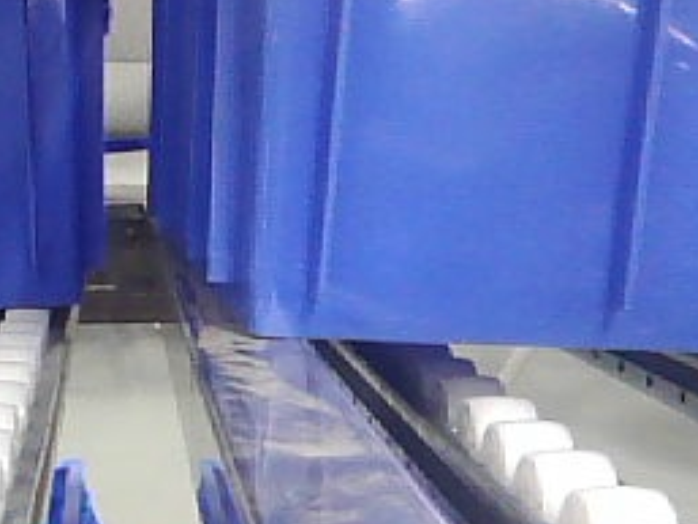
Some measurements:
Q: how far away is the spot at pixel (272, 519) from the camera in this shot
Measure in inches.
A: About 12.1 in.
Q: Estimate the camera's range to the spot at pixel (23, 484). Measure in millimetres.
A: The depth is 363 mm.
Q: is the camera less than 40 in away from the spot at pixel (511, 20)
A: yes
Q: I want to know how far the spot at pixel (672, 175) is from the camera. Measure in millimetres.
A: Its depth is about 474 mm.
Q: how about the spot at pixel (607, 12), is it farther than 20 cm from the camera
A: yes
